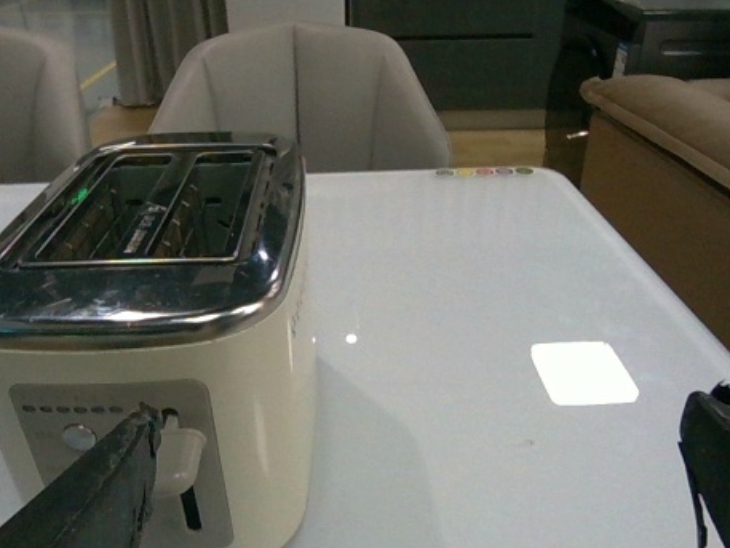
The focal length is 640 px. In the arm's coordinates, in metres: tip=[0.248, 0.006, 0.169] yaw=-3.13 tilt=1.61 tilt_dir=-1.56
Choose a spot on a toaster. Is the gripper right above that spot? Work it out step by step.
Toaster: pixel (141, 344)
Where the gripper would land: below the image
Offset right in the image ≈ -0.089 m
Offset up in the image ≈ 0.133 m
Image right, in the arm's axes = (cos(yaw), sin(yaw)) = (cos(-3.13), sin(-3.13)) = (-1.000, -0.012)
Image up, in the arm's axes = (-sin(yaw), cos(yaw)) = (0.012, -1.000)
Move = offset right × image right + offset up × image up = -0.089 × (-1.000, -0.012) + 0.133 × (0.012, -1.000) = (0.091, -0.132) m
Goal = tip + move = (0.248, 0.006) + (0.091, -0.132) = (0.339, -0.126) m
Distance to move = √(0.091² + (-0.132)²) = 0.160 m
Lined up (within 0.02 m)? 0.160 ≥ 0.02, so no
